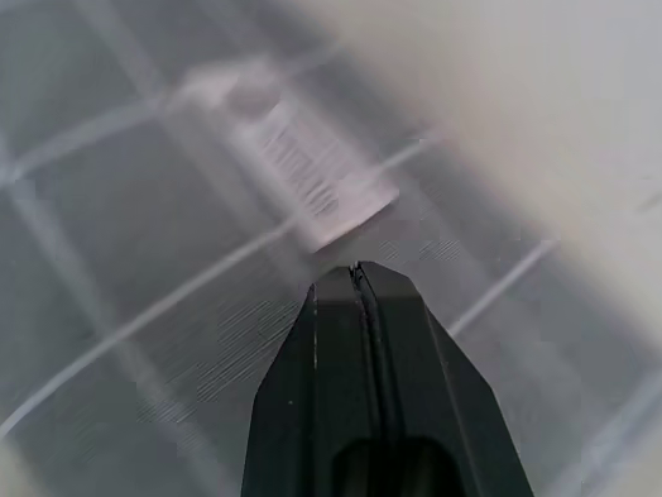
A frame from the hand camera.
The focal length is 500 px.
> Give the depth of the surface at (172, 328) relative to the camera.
10.7 centimetres
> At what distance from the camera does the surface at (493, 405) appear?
6.5 centimetres
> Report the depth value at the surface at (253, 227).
12.0 centimetres
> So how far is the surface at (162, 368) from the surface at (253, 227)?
3.8 centimetres
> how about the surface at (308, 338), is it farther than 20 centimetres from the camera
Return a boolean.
False
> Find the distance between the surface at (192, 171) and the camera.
12.5 centimetres
